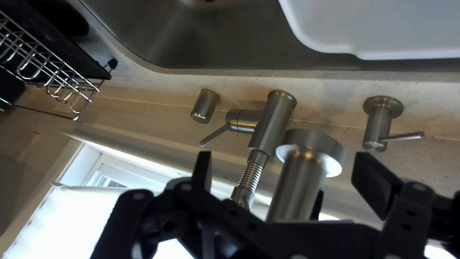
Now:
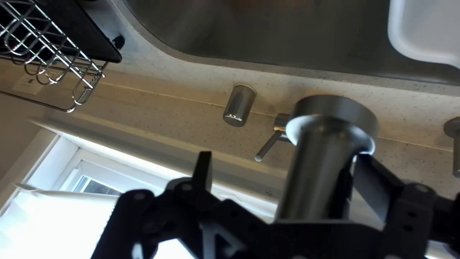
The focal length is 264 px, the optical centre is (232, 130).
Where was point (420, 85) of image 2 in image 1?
[329, 73]
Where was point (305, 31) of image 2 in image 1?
[249, 38]
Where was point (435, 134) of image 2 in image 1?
[363, 116]
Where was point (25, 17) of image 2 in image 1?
[35, 52]
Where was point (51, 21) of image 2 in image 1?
[52, 53]
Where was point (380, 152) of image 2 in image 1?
[324, 137]
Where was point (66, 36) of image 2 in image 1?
[64, 63]
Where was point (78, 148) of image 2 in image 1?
[100, 154]
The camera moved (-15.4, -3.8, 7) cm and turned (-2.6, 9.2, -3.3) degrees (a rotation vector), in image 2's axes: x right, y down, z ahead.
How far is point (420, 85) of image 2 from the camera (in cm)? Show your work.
Match in image 1: (329, 73)
Lens distortion: small
Corrected for the turn = (329, 73) rotated by (2.6, -9.2, 3.3) degrees = (287, 68)
Parallax in x = 287 - 420 = -133 px
Pixels from centre = 287 - 232 = 55 px
Depth = (focal length * move right - pixels from centre * move ahead) / parallax = (264 * (-15.4) - 55 * 7) / (-133) = (-4065.6 - 385) / (-133) = -4450.6 / (-133) = 33.5 cm
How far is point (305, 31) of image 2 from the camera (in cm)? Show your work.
Match in image 1: (249, 38)
Lens distortion: small
Corrected for the turn = (249, 38) rotated by (2.6, -9.2, 3.3) degrees = (212, 24)
Parallax in x = 212 - 305 = -93 px
Pixels from centre = 212 - 232 = -20 px
Depth = (focal length * move right - pixels from centre * move ahead) / parallax = (264 * (-15.4) - (-20) * 7) / (-93) = (-4065.6 - (-140)) / (-93) = -3925.6 / (-93) = 42.2 cm
